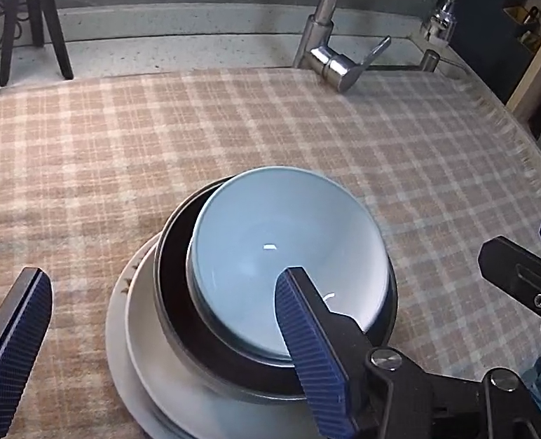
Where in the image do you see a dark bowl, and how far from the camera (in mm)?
(172,293), 213 mm

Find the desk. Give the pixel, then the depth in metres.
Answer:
[4, 180], 0.328 metres

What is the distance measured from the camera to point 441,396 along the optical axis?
0.265ft

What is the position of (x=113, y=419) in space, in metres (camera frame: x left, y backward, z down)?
(0.097, -0.258, 0.140)

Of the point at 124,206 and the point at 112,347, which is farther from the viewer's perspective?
the point at 124,206

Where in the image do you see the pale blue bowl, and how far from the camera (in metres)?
(284,251), 0.248 metres

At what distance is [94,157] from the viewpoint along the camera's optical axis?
37.3 cm

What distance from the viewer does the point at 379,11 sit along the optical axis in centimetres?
72.0

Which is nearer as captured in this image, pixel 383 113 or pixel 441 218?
pixel 441 218

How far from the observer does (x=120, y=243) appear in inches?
13.20

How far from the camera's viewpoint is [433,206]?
1.545 feet

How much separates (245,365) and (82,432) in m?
0.140

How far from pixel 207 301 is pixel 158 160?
0.747 ft

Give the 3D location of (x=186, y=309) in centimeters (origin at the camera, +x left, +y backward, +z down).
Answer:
(4.0, -20.9, 4.5)

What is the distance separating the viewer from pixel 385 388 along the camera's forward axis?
0.256 ft

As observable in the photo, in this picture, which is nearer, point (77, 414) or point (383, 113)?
point (77, 414)

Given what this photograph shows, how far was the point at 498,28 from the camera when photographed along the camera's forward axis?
2.166 ft

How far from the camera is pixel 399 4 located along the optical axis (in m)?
0.729

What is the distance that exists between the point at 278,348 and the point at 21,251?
22.7 centimetres

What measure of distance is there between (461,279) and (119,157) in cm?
36.9
